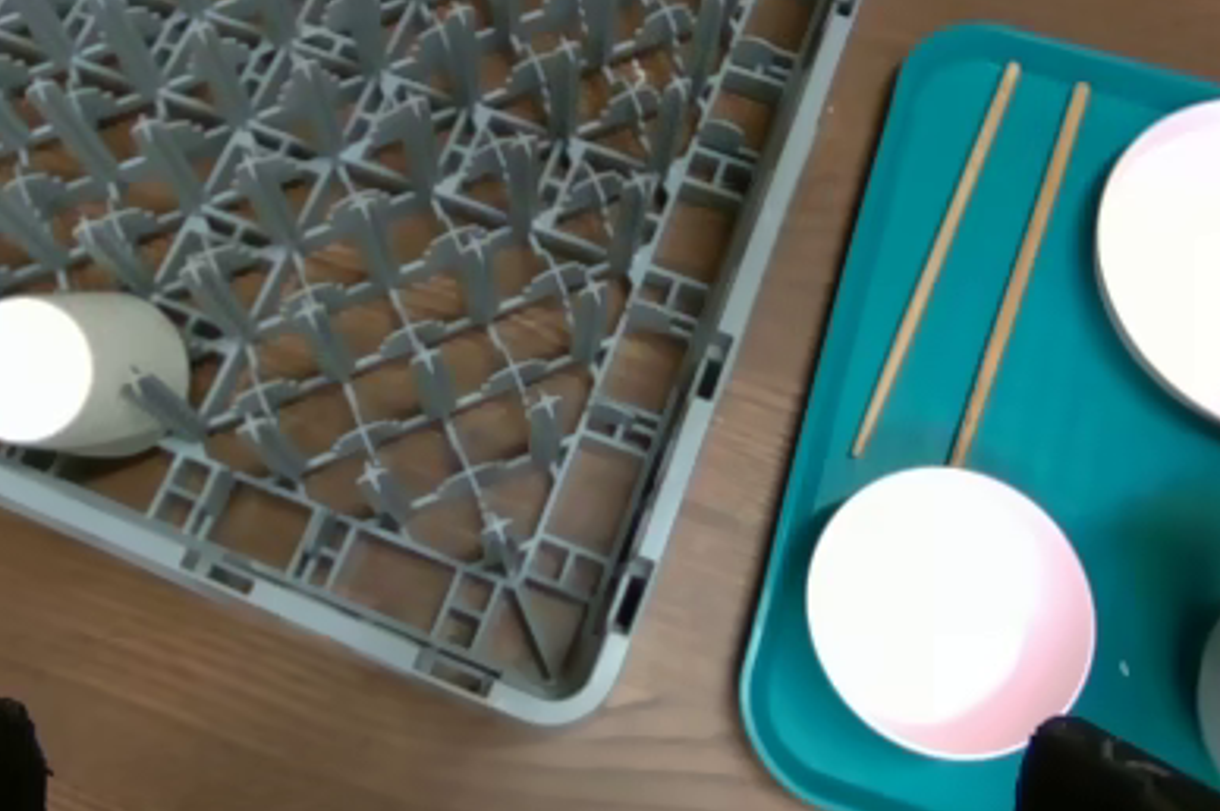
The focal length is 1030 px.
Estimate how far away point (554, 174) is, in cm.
52.6
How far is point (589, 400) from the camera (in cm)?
48.4
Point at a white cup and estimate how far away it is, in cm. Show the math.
Location: (64, 375)
Opposite edges: (69, 293), (69, 454)
Size in the image = 454 - 293 = 161 px
Physical size: about 6.3 cm
Depth = focal length * physical size / size in the image = 1030 * 6.3 / 161 = 40.3 cm
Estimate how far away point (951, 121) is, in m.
0.543
